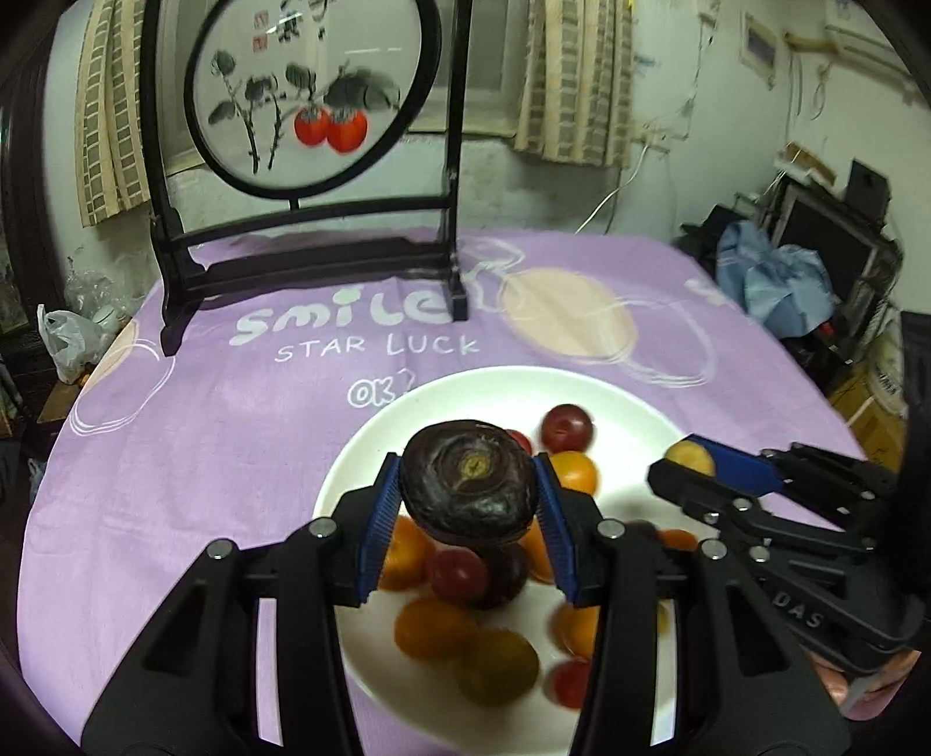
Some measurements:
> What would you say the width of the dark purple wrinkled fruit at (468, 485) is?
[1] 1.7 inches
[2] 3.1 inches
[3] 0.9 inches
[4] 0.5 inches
[1] 1.7 inches
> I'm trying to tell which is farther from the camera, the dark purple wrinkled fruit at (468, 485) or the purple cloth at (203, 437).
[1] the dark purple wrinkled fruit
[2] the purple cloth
[2] the purple cloth
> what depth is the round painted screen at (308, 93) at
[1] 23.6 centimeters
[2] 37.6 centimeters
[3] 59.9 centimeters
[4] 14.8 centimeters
[1] 23.6 centimeters
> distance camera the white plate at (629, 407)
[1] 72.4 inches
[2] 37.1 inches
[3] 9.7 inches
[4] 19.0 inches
[3] 9.7 inches
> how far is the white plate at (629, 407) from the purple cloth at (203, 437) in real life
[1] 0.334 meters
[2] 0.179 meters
[1] 0.334 meters
